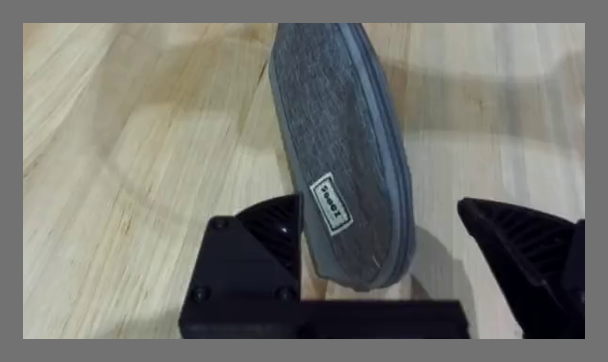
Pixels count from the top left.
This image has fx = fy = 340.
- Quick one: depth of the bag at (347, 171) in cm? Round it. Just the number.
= 21
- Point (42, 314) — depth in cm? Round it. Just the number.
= 22
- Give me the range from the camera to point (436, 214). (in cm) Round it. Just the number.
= 28
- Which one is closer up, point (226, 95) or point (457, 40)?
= point (226, 95)
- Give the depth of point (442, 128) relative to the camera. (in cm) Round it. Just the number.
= 31
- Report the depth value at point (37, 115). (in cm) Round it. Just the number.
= 28
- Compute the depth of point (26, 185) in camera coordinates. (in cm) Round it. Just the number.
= 25
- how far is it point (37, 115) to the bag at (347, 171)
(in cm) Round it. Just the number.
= 25
